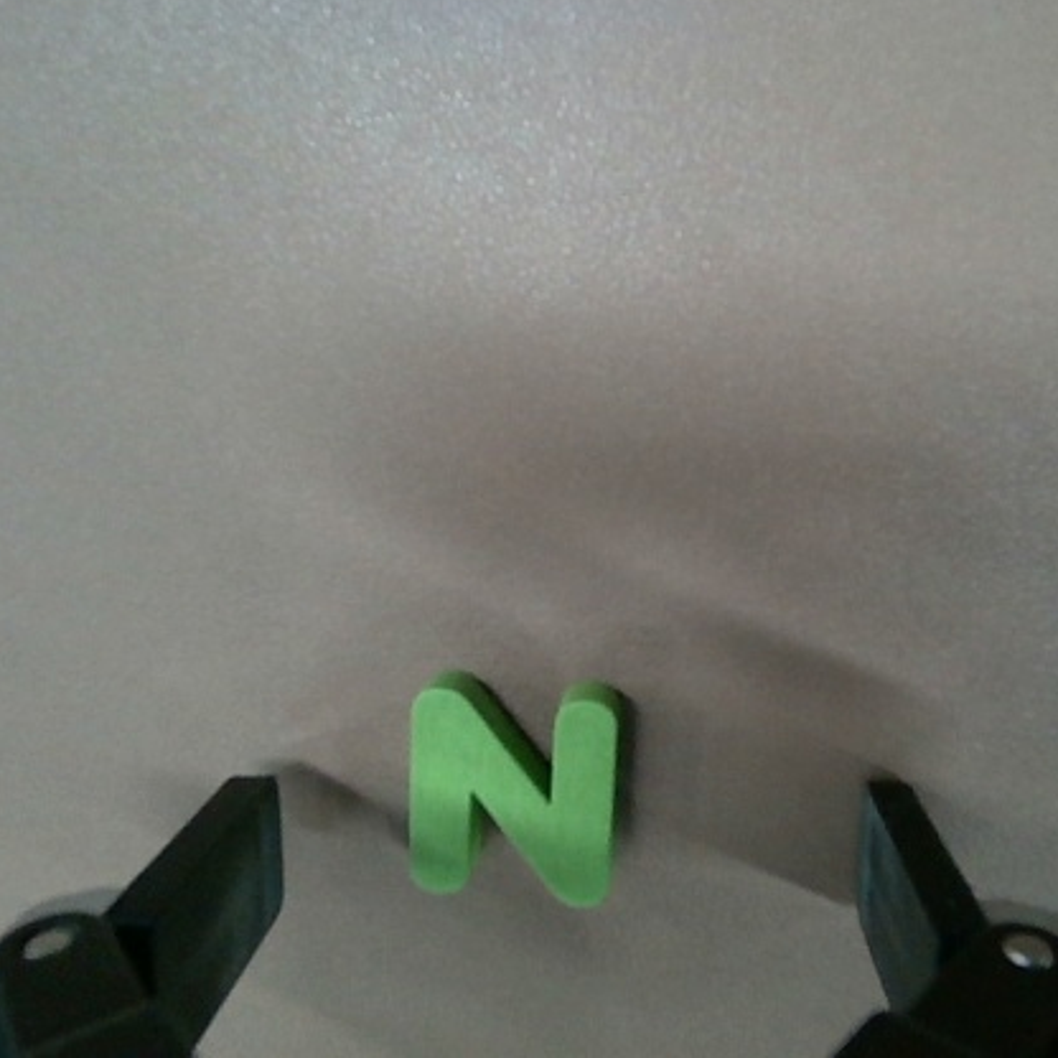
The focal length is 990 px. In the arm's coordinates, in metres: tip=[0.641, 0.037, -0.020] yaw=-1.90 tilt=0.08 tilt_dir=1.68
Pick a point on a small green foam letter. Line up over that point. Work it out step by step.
Small green foam letter: at (481, 771)
Spot straight below the gripper: (571, 831)
Error right in the image ≈ -0.009 m
Error up in the image ≈ 0.021 m
Image right, in the arm's axes = (cos(yaw), sin(yaw)) = (cos(-1.90), sin(-1.90)) = (-0.323, -0.946)
Image up, in the arm's axes = (-sin(yaw), cos(yaw)) = (0.946, -0.323)
Move = error right * image right + error up * image up = -0.009 * (-0.323, -0.946) + 0.021 * (0.946, -0.323) = (0.023, 0.002) m
Goal = tip + move = (0.641, 0.037) + (0.023, 0.002) = (0.664, 0.039) m
Distance to move = sqrt(0.023^2 + 0.002^2) = 0.023 m
Lined up before moving (within 0.02 m)? 0.023 >= 0.02, so no
